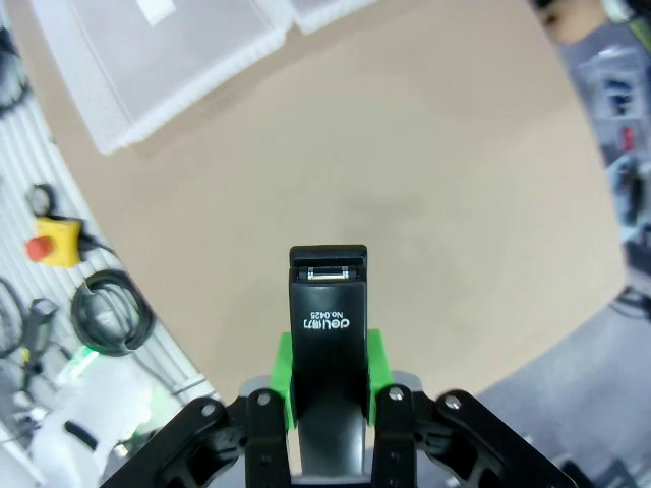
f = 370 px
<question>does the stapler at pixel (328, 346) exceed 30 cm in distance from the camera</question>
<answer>Nope.</answer>
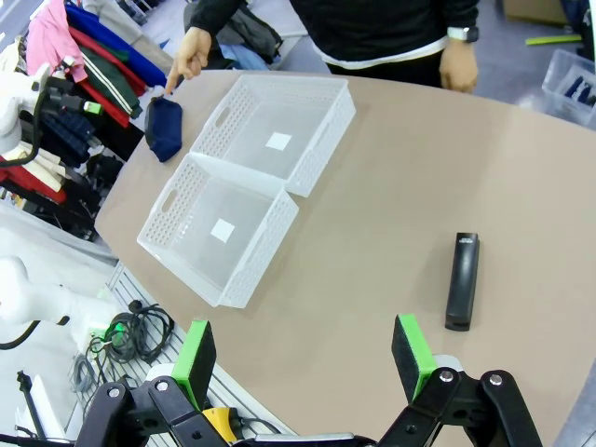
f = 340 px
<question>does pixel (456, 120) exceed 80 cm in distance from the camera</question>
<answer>Nope.</answer>
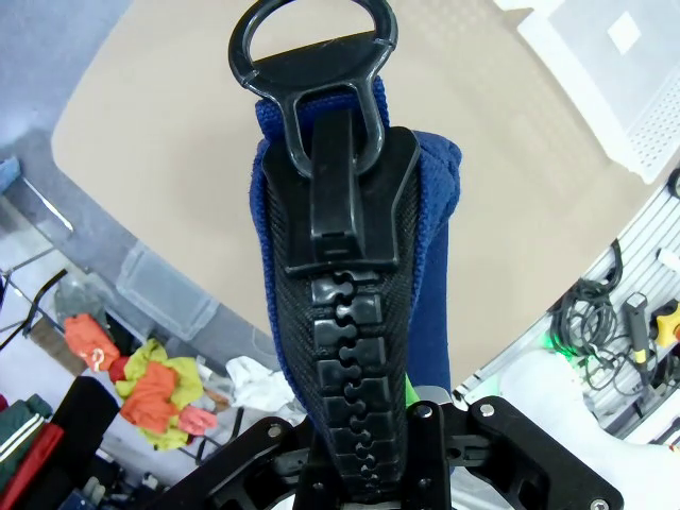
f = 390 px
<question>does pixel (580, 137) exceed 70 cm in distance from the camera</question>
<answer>Nope.</answer>
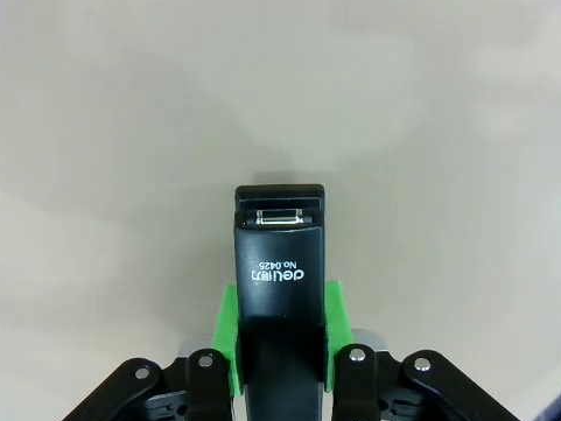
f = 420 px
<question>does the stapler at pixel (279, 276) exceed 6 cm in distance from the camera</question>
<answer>Yep.</answer>
